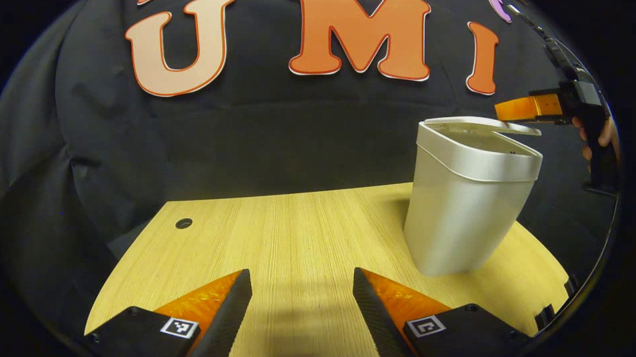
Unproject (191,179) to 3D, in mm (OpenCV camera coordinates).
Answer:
(-346, 2, 514)

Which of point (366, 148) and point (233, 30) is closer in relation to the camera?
point (233, 30)

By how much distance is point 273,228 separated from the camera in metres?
0.46

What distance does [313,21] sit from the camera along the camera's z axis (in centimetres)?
34.2

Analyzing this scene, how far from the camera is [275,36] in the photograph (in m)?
0.35

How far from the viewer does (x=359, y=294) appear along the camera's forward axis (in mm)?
119

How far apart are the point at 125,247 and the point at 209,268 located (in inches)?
15.60

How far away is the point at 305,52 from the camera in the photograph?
15.15 inches

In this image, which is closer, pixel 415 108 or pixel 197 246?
pixel 197 246

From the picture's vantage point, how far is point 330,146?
1.727 feet

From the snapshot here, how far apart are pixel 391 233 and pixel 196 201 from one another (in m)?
0.54

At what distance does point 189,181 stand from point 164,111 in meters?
0.23

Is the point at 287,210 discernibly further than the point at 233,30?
Yes

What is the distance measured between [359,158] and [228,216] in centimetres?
38.0

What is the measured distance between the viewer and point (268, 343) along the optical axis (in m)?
0.20

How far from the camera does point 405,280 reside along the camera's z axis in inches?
12.21

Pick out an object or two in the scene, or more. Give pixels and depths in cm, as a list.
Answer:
- wooden table [288,238]: 42.9 cm
- white desktop bin [465,211]: 25.2 cm

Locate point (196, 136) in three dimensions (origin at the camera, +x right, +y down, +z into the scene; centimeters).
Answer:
(-29.4, -12.0, 45.0)
